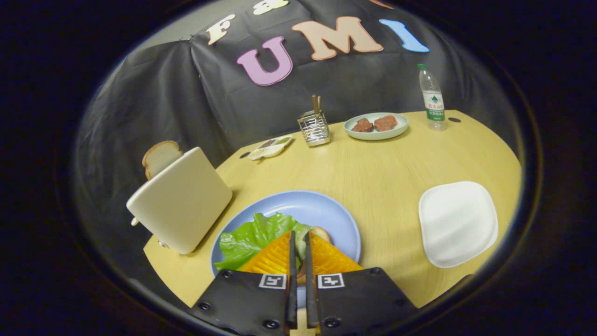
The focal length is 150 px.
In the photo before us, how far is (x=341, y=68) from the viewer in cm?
54.8

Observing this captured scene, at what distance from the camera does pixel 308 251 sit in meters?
0.104

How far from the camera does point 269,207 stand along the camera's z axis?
0.828ft

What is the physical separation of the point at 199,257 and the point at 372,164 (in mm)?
430

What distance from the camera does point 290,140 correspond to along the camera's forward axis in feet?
1.924

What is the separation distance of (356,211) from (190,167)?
1.062ft

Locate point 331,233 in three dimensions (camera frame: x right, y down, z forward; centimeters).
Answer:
(3.7, 8.7, 18.0)

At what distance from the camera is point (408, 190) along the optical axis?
0.670 ft

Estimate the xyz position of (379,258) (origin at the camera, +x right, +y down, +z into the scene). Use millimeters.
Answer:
(89, 112, 135)

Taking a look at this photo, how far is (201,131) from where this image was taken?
74.5 centimetres

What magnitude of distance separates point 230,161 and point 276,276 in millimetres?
725

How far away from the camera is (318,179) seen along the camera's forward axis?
322 millimetres

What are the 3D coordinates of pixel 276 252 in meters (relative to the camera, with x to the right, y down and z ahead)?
(-0.021, 0.070, 0.103)

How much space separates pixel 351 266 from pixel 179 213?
0.301m

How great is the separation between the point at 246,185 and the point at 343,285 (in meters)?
0.392

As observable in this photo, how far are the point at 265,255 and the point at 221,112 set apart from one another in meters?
1.026

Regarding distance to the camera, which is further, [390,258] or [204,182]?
[204,182]

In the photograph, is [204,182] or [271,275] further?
[204,182]

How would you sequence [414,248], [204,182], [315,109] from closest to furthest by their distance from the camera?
[414,248] < [204,182] < [315,109]

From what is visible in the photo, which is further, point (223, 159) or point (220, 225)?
point (223, 159)

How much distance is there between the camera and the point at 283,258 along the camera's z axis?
0.096 metres

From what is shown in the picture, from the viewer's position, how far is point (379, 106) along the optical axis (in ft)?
2.027

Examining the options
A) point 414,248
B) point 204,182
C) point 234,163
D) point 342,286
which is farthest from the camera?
point 234,163
